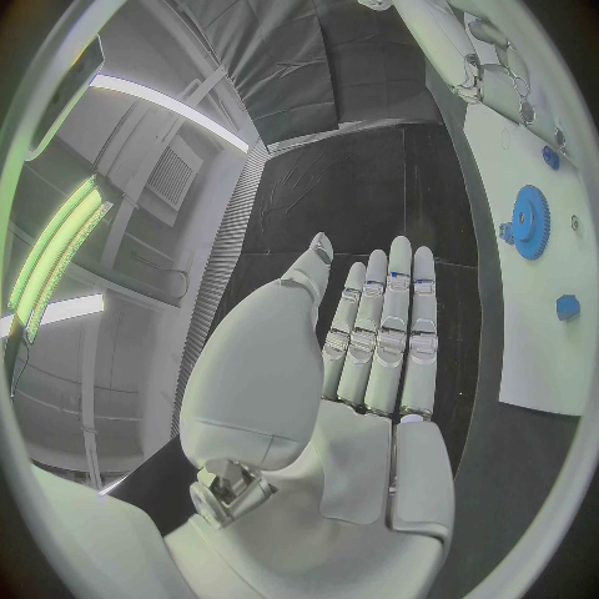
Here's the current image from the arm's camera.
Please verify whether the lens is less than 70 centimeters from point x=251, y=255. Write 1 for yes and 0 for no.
0
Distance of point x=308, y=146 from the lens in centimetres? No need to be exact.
Roughly 108 centimeters
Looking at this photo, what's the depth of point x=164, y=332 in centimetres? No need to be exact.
Roughly 140 centimeters
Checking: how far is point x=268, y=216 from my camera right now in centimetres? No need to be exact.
Roughly 108 centimeters
